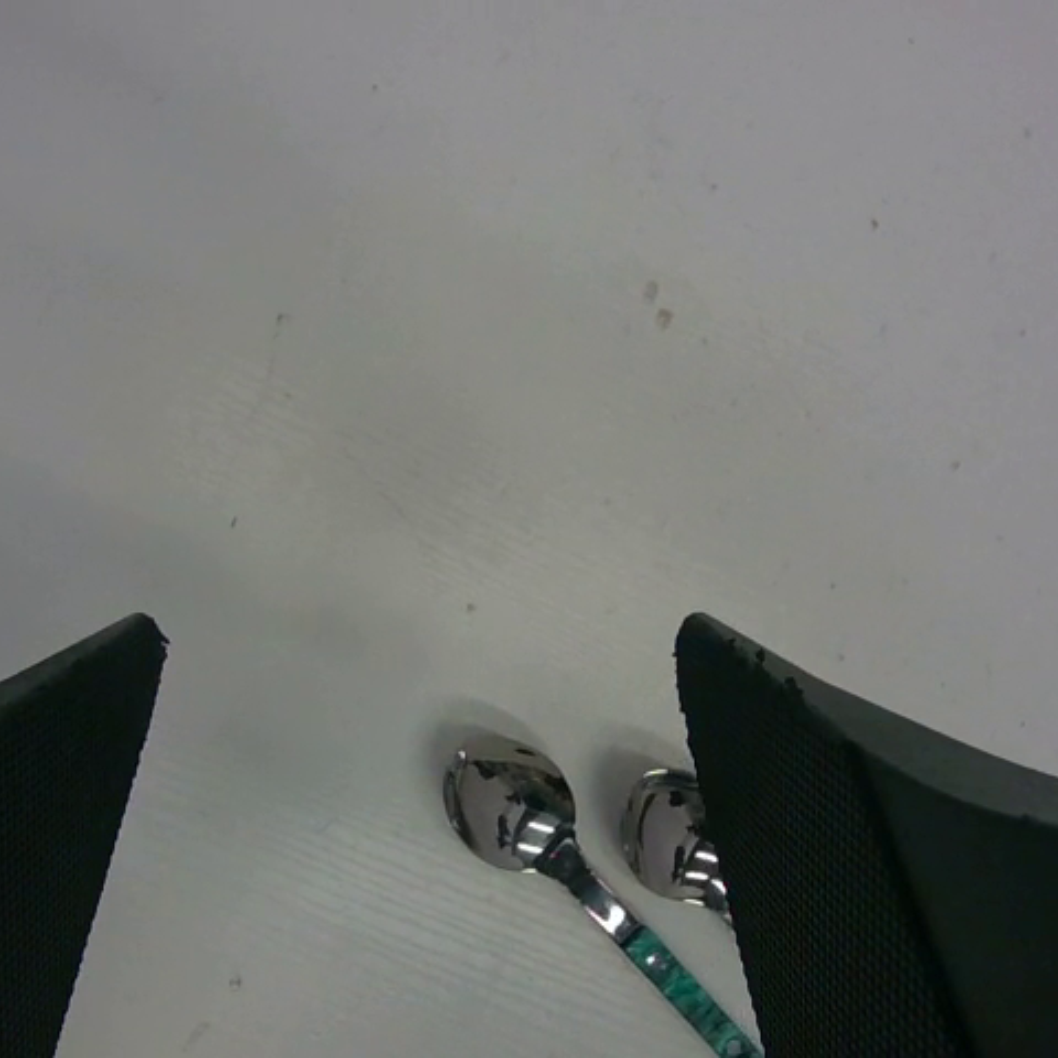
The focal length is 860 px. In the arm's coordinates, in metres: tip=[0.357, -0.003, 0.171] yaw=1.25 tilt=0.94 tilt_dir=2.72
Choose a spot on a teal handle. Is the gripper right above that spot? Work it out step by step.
Teal handle: pixel (679, 984)
Going straight down, the gripper lands at: (364, 646)
Offset right in the picture: about 0.115 m
Offset up in the picture: about -0.122 m
Picture right, in the arm's axes = (cos(yaw), sin(yaw)) = (cos(1.25), sin(1.25)) = (0.315, 0.949)
Picture up, in the arm's axes = (-sin(yaw), cos(yaw)) = (-0.949, 0.315)
Move = offset right * picture right + offset up * picture up = 0.115 * (0.315, 0.949) + (-0.122) * (-0.949, 0.315) = (0.152, 0.071) m
Target = tip + move = (0.357, -0.003) + (0.152, 0.071) = (0.509, 0.068) m
Length of the move = sqrt(0.152^2 + 0.071^2) = 0.168 m
Lined up (within 0.02 m)? 0.168 >= 0.02, so no
